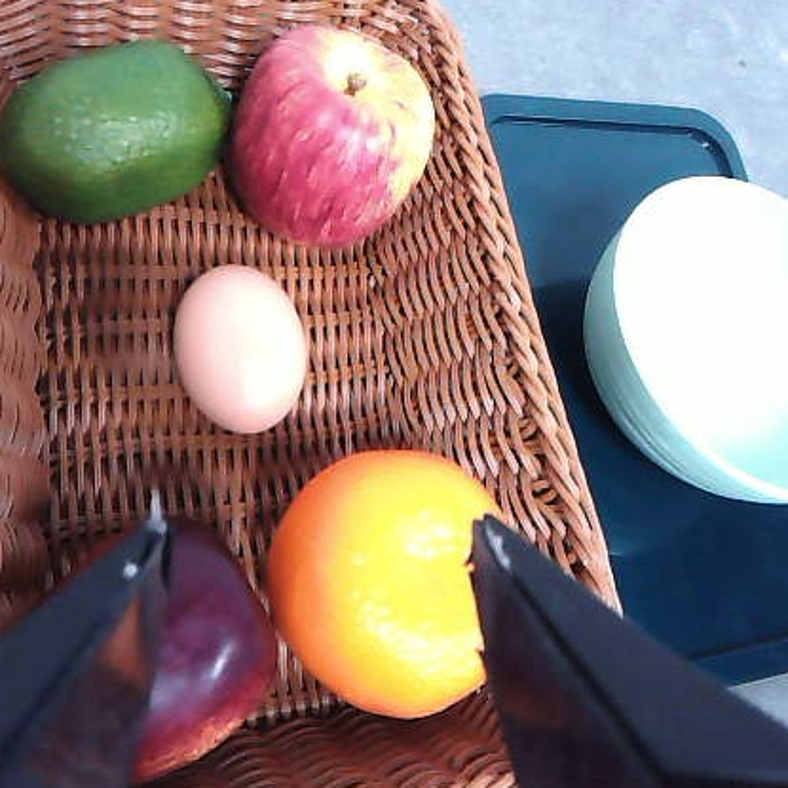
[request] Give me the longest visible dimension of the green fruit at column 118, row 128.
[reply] I'd put the green fruit at column 118, row 128 at 80 mm.
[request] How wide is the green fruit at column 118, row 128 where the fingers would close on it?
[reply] About 52 mm, judging by the image.
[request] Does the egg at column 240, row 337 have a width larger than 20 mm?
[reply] yes
